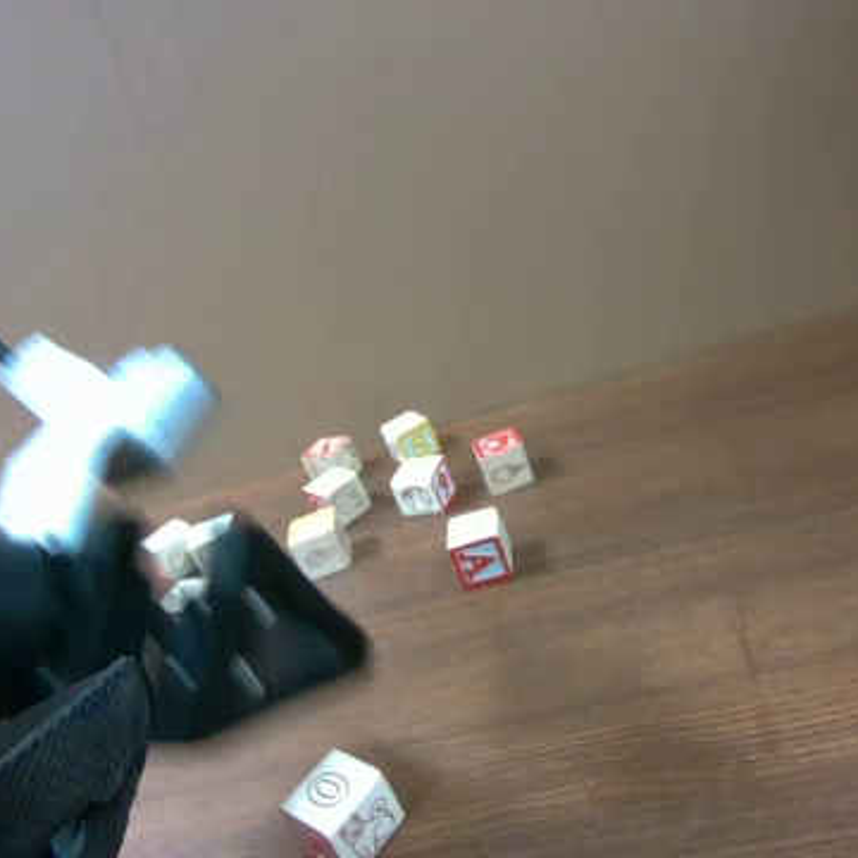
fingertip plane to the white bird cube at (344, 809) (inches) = 5.0
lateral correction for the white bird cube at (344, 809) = left
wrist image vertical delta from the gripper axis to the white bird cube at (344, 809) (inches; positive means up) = -6.9
